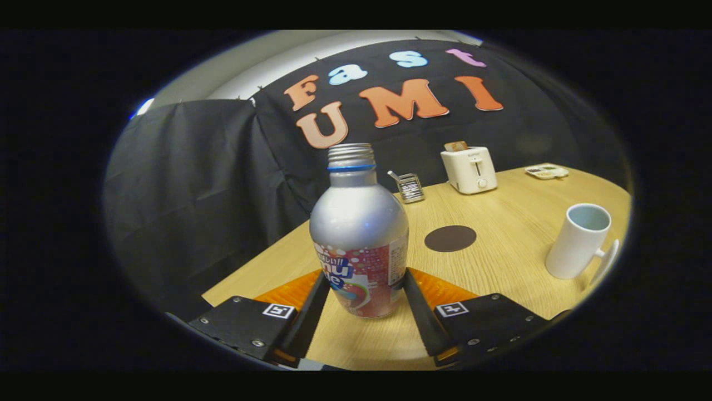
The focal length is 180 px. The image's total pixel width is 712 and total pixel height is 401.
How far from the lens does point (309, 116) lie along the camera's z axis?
90.9 centimetres

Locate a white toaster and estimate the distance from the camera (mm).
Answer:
[470,169], 436 mm

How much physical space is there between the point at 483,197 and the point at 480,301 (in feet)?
1.47

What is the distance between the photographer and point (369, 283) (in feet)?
0.37

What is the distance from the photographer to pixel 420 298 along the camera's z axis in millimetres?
94

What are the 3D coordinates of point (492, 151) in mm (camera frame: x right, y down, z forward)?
(621, -306, 652)

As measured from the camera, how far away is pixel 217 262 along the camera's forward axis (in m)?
0.76

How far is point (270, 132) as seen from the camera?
40.85 inches

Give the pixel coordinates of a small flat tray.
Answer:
(546, 171)

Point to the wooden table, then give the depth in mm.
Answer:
(500,267), 175 mm

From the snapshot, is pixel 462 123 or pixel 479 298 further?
pixel 462 123

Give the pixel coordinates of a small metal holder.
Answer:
(410, 186)

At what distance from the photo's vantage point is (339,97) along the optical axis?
0.81 meters

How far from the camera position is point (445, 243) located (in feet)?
0.94

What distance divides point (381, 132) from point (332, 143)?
0.28 metres

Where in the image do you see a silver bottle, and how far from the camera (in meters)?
[359,223], 0.099 meters

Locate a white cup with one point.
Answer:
[578, 240]

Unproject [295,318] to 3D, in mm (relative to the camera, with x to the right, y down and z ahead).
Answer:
(-33, 65, 73)

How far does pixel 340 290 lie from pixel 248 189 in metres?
1.14

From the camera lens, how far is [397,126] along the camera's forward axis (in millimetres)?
784

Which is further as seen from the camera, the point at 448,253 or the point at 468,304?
the point at 448,253

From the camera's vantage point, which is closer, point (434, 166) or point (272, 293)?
point (272, 293)

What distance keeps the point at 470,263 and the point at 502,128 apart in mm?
818
